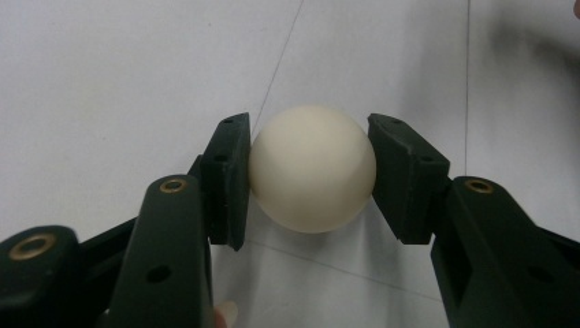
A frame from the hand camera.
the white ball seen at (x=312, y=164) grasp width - 37 millimeters
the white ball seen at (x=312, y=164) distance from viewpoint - 79 millimeters
